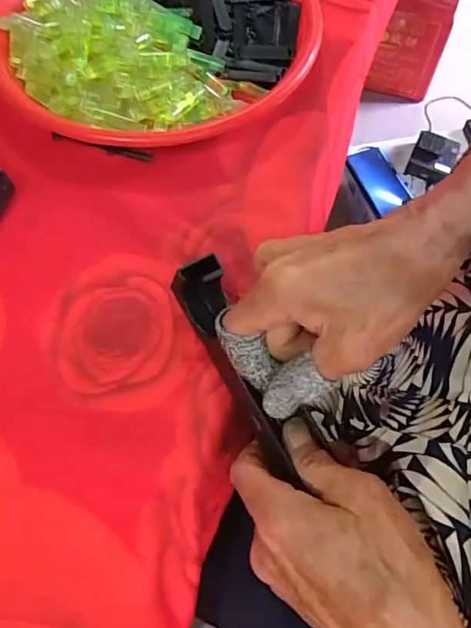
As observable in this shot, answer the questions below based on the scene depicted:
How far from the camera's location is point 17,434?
0.974 feet

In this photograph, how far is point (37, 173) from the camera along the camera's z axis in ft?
1.127

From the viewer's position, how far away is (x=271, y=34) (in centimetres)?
38.0

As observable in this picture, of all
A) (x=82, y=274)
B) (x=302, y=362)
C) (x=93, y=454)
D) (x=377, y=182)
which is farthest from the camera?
(x=377, y=182)

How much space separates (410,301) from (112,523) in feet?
0.616

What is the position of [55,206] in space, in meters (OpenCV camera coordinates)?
(-0.117, -0.072, 0.337)

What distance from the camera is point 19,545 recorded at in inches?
11.00

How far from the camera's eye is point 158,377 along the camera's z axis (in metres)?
0.301

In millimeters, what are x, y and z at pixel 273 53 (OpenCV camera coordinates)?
(29, -205, 378)

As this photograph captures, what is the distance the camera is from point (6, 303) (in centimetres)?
32.3

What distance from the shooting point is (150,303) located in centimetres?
31.8

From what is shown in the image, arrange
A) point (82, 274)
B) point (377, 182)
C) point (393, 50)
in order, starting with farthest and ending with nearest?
point (393, 50)
point (377, 182)
point (82, 274)

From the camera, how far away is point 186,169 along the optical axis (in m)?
0.354

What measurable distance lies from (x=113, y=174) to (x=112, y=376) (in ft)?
0.456

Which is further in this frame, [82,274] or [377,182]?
[377,182]

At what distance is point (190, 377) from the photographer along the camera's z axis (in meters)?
0.299

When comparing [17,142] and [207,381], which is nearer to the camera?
[207,381]

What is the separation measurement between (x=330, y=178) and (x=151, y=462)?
23.7 centimetres

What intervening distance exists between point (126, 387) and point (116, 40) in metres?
0.244

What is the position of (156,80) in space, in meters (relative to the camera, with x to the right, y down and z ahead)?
(-0.057, -0.167, 0.352)

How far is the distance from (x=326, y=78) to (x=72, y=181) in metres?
0.211

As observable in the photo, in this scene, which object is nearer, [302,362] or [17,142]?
[302,362]

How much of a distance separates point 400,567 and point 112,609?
0.472 ft
